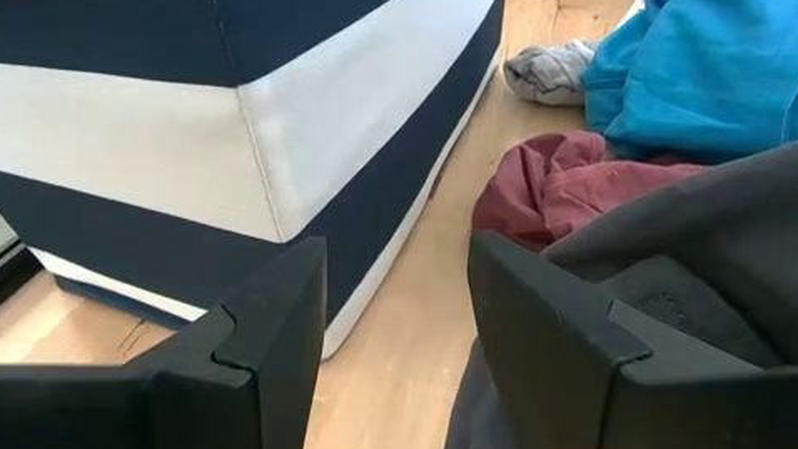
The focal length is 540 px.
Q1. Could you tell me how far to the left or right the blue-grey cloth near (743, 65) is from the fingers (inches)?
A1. The lateral shift required before the jaws line up with the blue-grey cloth near (743, 65) is 7.5in right.

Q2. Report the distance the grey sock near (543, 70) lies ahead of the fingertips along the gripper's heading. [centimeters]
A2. Moving straight along its axis, the tool tip reaches the level of the grey sock near (543, 70) after 31.4cm.

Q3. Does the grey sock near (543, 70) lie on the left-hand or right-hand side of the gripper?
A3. To center on the grey sock near (543, 70), the arm must translate right.

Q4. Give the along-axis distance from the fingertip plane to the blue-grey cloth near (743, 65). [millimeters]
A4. Moving straight along its axis, the tool tip reaches the level of the blue-grey cloth near (743, 65) after 182mm.

